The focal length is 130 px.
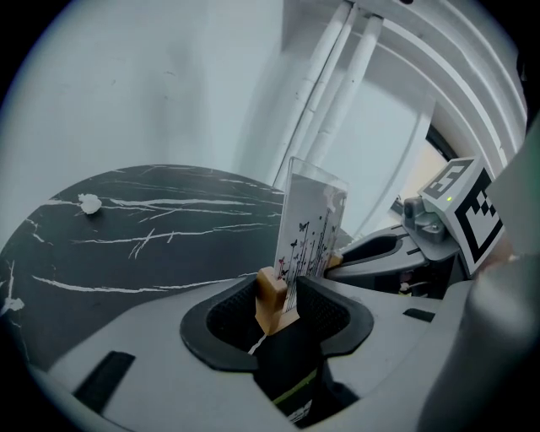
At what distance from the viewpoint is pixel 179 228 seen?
16.4cm

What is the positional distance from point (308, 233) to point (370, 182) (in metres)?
0.888

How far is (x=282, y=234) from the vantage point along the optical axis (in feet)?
0.311

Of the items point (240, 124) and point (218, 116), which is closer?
point (218, 116)

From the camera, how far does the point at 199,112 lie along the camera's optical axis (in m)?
0.357

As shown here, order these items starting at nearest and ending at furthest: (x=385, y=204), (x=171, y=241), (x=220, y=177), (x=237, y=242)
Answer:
(x=171, y=241) < (x=237, y=242) < (x=220, y=177) < (x=385, y=204)

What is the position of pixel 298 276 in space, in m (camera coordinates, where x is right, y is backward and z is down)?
(0.024, -0.106, 0.054)

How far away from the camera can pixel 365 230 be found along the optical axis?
83.8 cm

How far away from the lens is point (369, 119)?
53.9cm

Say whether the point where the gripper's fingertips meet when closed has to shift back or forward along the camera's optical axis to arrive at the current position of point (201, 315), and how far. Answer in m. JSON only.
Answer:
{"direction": "back", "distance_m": 0.063}

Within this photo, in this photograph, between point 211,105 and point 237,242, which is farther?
point 211,105

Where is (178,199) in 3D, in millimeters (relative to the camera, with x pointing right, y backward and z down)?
(-181, -215, -32)

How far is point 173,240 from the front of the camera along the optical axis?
14.2 cm

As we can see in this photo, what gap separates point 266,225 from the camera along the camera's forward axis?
0.250m

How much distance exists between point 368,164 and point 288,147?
53.0cm

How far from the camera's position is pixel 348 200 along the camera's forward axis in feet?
2.550

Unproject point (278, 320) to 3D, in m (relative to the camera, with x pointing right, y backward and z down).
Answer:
(0.006, -0.103, 0.100)

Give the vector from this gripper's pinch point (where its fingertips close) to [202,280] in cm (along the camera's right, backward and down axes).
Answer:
(-8.3, -0.9, 1.6)

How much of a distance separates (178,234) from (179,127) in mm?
410

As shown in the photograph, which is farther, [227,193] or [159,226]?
[227,193]

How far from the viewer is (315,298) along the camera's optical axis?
0.265ft

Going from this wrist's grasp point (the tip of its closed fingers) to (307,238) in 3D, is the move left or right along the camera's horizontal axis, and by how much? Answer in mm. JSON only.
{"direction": "right", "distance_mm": 22}

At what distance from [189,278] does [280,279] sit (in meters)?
0.097

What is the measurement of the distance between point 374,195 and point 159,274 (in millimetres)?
1046

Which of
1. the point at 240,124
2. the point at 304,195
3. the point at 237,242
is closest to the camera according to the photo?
the point at 304,195

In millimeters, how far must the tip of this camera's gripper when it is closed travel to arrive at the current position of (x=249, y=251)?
80

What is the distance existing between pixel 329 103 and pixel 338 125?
0.112 meters
